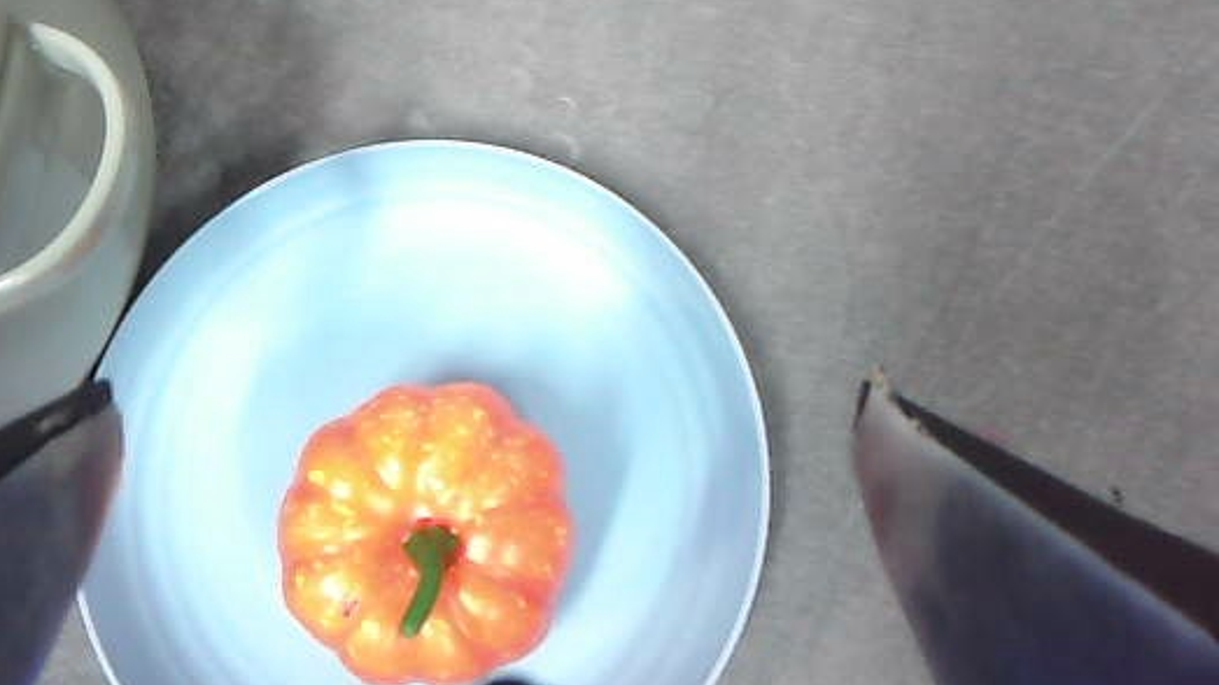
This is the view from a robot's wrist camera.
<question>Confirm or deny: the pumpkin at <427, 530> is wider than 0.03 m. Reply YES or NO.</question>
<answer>YES</answer>
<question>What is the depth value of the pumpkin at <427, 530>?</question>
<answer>The pumpkin at <427, 530> sits about 26.4 cm away.</answer>
